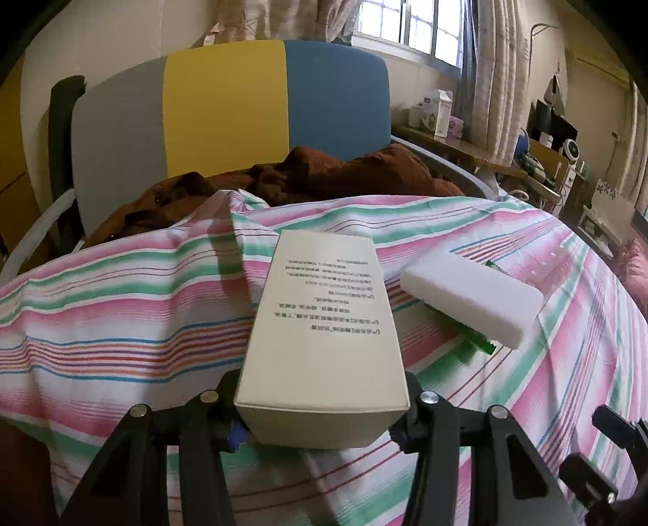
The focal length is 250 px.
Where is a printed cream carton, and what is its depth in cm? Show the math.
Location: (319, 323)
Edges: (249, 334), (400, 347)
Apparent size = √((400 - 249)² + (347 - 334)²) = 152 px
True size ≈ 5.1 cm
Distance from the camera = focal length × true size / apparent size = 250 × 5.1 / 152 = 8.4 cm
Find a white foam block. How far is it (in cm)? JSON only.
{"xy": [474, 299], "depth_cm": 12.4}
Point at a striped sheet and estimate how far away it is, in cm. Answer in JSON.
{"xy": [121, 307], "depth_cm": 15.1}
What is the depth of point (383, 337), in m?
0.084
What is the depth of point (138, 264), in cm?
19.0
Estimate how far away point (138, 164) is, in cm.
53.7
